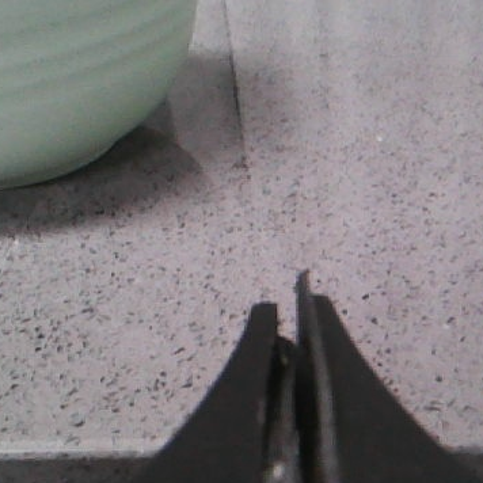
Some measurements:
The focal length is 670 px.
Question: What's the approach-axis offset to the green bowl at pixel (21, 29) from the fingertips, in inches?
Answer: Approx. 4.8 inches.

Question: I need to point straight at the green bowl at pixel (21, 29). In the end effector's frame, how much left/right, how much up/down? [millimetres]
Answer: 88 millimetres left, 37 millimetres up.

